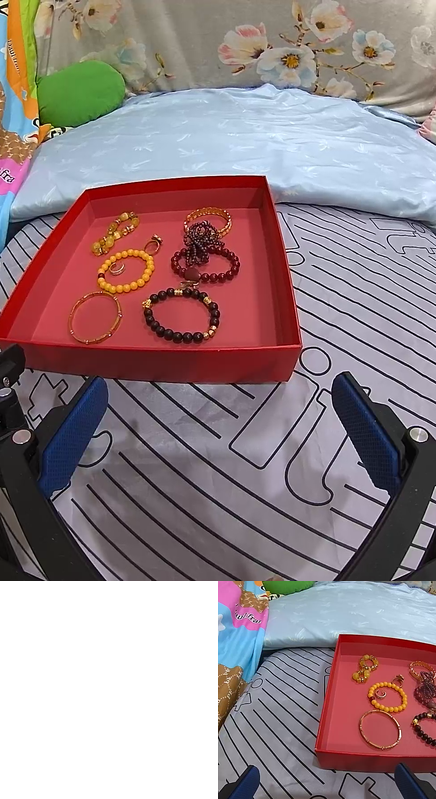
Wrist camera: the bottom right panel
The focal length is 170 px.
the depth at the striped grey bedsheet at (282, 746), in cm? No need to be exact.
The camera is 20 cm from the striped grey bedsheet at (282, 746).
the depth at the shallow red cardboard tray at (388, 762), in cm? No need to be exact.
The camera is 14 cm from the shallow red cardboard tray at (388, 762).
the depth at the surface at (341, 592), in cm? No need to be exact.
The camera is 69 cm from the surface at (341, 592).
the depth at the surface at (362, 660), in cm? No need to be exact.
The camera is 32 cm from the surface at (362, 660).
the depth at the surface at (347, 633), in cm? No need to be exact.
The camera is 33 cm from the surface at (347, 633).
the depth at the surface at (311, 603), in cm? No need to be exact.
The camera is 55 cm from the surface at (311, 603).
